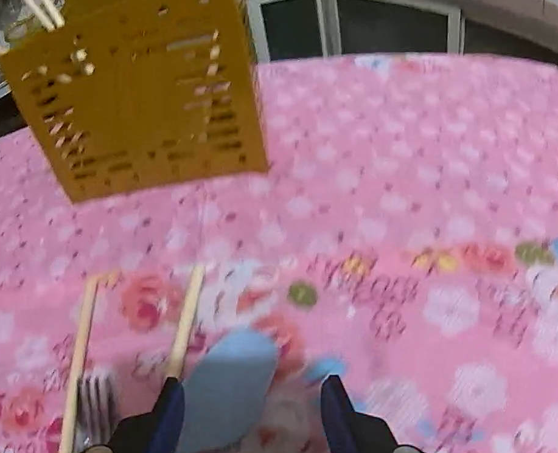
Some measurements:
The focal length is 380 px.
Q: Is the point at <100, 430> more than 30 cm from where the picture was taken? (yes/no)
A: no
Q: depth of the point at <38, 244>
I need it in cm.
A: The depth is 22.2 cm.
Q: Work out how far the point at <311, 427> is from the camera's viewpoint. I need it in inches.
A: 4.9 in or so.
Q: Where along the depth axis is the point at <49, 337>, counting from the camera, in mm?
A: 166 mm, roughly.
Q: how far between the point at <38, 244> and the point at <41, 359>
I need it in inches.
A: roughly 3.9 in
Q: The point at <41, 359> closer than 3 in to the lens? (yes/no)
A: no
